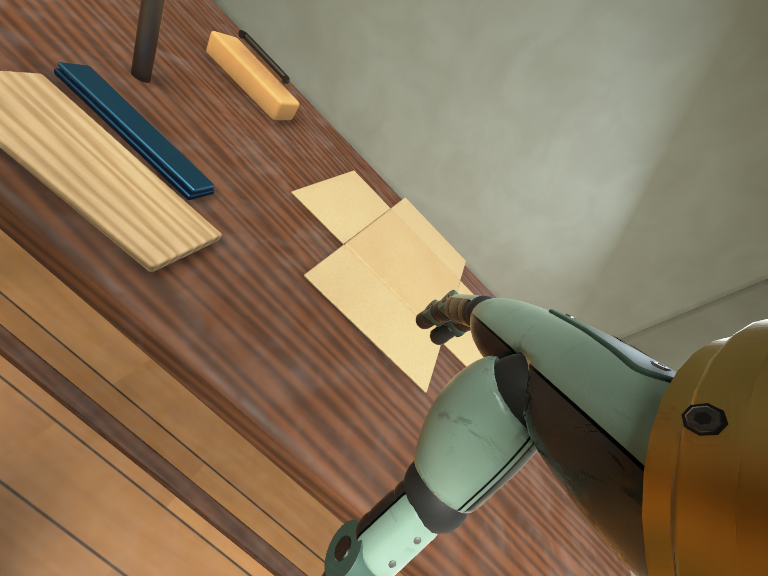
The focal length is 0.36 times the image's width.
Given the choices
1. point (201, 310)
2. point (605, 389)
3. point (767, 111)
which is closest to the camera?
point (605, 389)

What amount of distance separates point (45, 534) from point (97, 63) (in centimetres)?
90.1

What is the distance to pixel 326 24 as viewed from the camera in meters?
2.418

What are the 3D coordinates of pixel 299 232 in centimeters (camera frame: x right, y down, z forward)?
(-11.8, -7.7, 41.3)

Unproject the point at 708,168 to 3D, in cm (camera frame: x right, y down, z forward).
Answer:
(223.1, -82.2, 204.2)

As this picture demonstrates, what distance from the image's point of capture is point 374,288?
0.442 metres

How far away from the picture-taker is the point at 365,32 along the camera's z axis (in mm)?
2352

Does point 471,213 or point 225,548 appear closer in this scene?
point 225,548

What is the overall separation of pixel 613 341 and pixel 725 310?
132.94 inches

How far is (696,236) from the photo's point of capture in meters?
2.238

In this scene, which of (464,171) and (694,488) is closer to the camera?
(694,488)

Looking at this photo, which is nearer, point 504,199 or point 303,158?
point 303,158

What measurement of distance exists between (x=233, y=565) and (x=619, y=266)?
3.083m

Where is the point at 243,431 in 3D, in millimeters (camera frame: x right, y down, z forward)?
(-125, 127, 264)

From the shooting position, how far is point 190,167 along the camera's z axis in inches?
13.06

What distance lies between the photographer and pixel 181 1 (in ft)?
1.851

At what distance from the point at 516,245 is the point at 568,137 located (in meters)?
0.904

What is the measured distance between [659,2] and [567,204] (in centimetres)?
122.4

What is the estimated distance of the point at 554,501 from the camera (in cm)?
44.4

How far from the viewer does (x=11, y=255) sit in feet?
2.715

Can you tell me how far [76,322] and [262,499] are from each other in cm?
73.5

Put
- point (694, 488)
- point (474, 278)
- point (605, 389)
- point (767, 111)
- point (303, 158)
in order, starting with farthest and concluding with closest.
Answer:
point (767, 111), point (474, 278), point (303, 158), point (605, 389), point (694, 488)

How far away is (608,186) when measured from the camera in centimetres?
228.0
